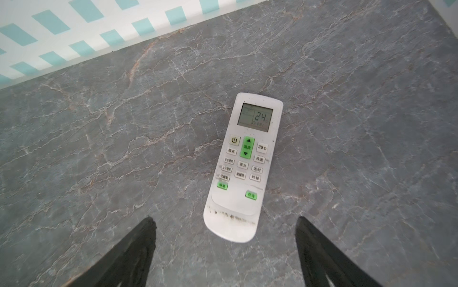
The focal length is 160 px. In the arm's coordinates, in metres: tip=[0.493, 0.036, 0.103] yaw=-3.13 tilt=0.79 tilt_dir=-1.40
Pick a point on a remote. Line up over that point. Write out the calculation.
Remote: at (237, 187)
Where the gripper would land: (234, 214)
Offset right in the image ≈ 0.003 m
Offset up in the image ≈ 0.024 m
Image right, in the arm's axes = (cos(yaw), sin(yaw)) = (cos(-3.13), sin(-3.13)) = (-1.000, -0.012)
Image up, in the arm's axes = (-sin(yaw), cos(yaw)) = (0.012, -1.000)
Move = offset right × image right + offset up × image up = 0.003 × (-1.000, -0.012) + 0.024 × (0.012, -1.000) = (-0.003, -0.024) m
Target = tip + move = (0.493, 0.036) + (-0.003, -0.024) = (0.490, 0.012) m
Length of the move = √((-0.003)² + (-0.024)²) = 0.024 m
Lined up to begin with (within 0.02 m)? 0.024 ≥ 0.02, so no
